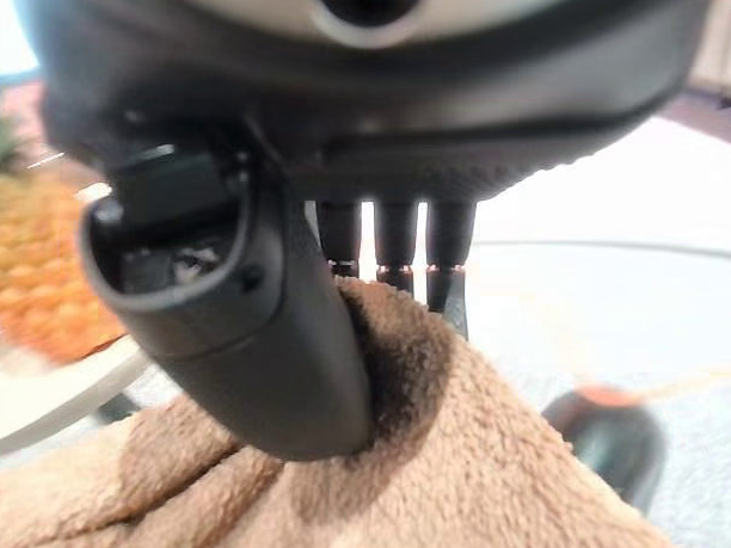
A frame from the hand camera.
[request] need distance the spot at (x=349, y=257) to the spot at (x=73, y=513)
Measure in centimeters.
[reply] 9.2 cm
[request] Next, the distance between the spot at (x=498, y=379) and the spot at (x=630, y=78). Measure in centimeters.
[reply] 5.0 cm
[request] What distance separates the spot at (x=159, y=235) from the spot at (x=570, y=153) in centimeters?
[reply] 6.5 cm
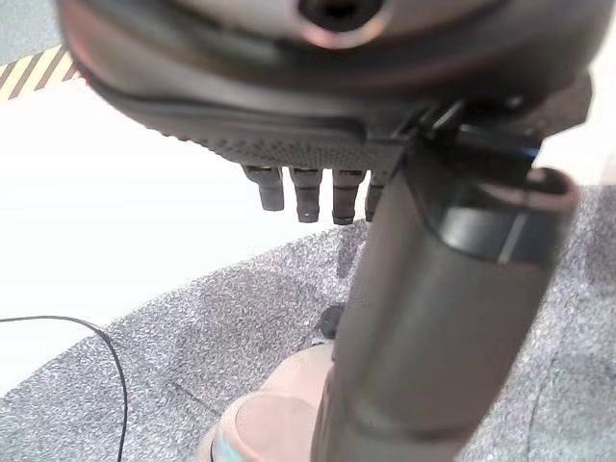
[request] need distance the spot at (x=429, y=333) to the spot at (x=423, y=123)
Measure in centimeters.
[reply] 4.3 cm
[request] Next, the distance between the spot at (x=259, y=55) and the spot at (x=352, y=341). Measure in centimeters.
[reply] 6.6 cm
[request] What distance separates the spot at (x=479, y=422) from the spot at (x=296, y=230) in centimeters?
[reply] 44.3 cm
